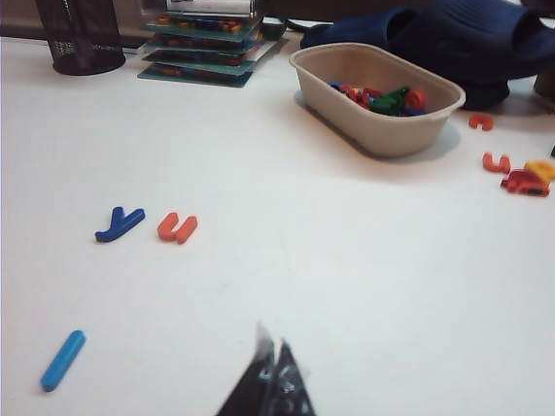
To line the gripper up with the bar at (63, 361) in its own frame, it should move 120 millimetres left and 112 millimetres down.
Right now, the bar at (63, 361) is 181 millimetres from the gripper tips.
